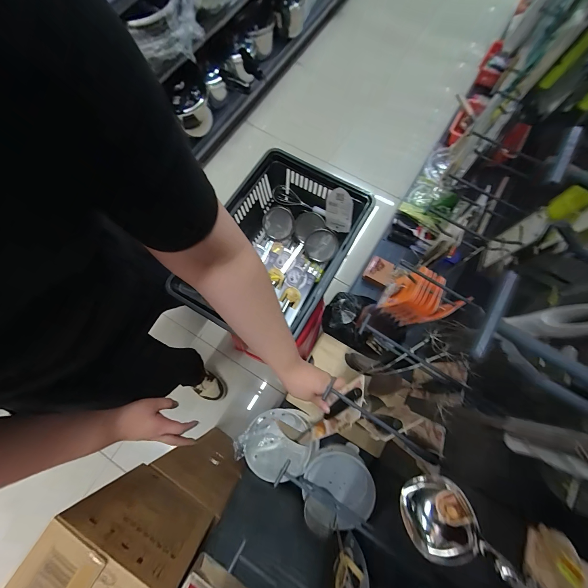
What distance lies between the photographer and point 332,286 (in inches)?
55.01

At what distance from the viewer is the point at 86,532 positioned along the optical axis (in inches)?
16.62

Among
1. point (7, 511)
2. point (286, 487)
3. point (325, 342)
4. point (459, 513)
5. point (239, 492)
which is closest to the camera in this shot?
point (459, 513)

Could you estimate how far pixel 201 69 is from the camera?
1407 mm

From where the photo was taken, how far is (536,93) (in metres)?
0.55

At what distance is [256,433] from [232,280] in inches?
28.31

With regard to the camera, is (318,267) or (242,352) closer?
(318,267)

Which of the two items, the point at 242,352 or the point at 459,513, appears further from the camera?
the point at 242,352

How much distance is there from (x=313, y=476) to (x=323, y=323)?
52.9 centimetres

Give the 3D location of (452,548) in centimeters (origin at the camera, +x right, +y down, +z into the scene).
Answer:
(17.2, 27.6, 29.5)

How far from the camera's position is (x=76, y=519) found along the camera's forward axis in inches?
17.01

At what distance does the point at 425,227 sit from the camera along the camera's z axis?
1.27m

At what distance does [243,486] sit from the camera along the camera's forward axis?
0.82 metres

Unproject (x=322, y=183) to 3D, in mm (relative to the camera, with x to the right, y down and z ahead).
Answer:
(76, -295, 728)

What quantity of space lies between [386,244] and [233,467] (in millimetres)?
1114

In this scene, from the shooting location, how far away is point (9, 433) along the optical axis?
356 millimetres

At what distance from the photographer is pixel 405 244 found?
126.7 centimetres

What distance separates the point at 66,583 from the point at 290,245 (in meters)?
0.82

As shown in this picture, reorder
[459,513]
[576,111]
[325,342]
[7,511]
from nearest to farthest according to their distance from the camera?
[459,513]
[576,111]
[325,342]
[7,511]

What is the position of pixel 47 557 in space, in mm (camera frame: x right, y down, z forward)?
(-364, 389, 401)

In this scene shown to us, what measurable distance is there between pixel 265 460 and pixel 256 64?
1891 mm

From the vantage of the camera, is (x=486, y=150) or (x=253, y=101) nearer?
(x=486, y=150)

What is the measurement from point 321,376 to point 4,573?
1.71 metres
